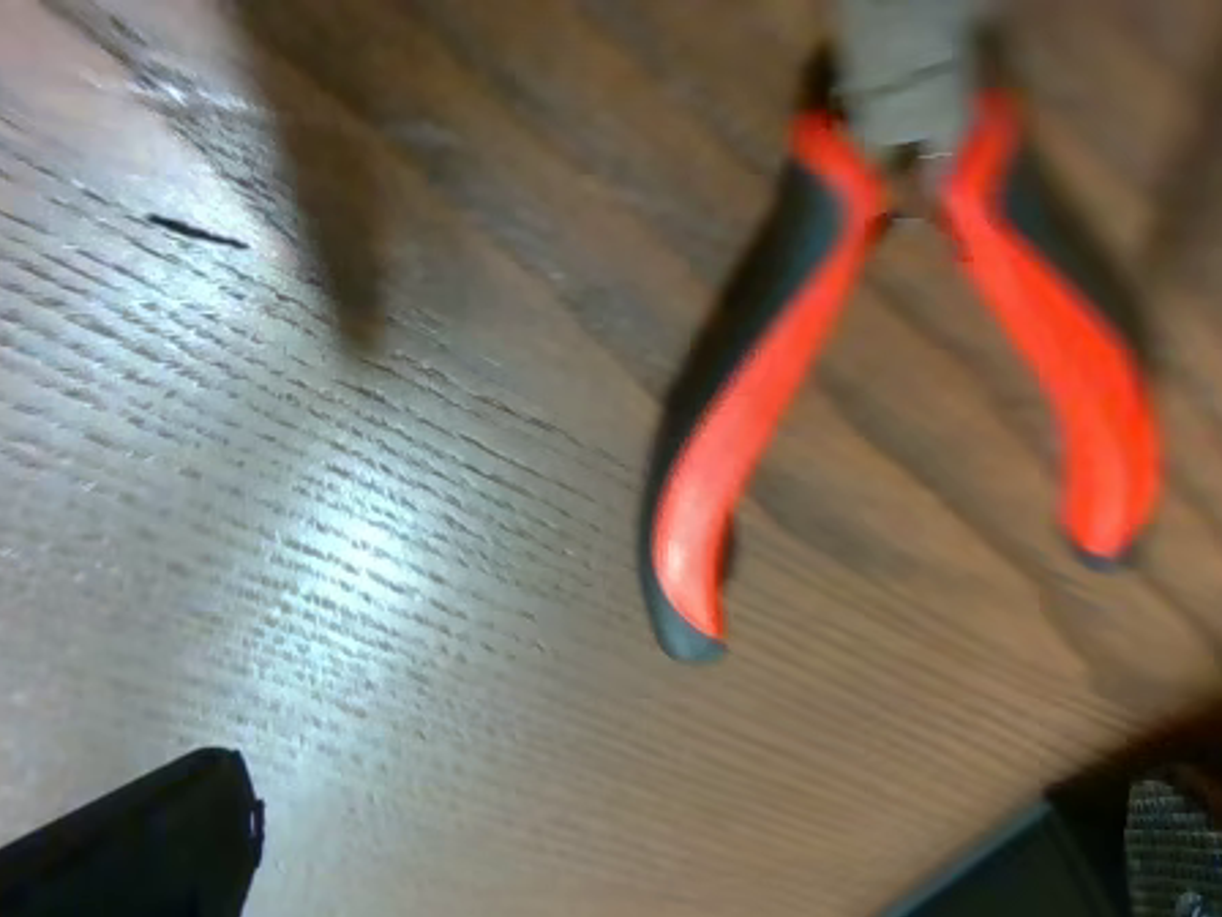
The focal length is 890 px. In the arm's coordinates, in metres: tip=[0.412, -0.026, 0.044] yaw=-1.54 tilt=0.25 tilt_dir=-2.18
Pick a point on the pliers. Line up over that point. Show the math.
Pliers: at (928, 118)
Where the gripper would land: (631, 556)
Offset right in the picture: about 0.035 m
Offset up in the picture: about 0.060 m
Picture right, in the arm's axes = (cos(yaw), sin(yaw)) = (cos(-1.54), sin(-1.54)) = (0.031, -1.000)
Picture up, in the arm's axes = (-sin(yaw), cos(yaw)) = (1.000, 0.031)
Move = offset right * picture right + offset up * picture up = 0.035 * (0.031, -1.000) + 0.060 * (1.000, 0.031) = (0.061, -0.033) m
Goal = tip + move = (0.412, -0.026) + (0.061, -0.033) = (0.473, -0.059) m
Length of the move = sqrt(0.061^2 + (-0.033)^2) = 0.069 m
Already lined up (within 0.02 m)? 0.069 >= 0.02, so no
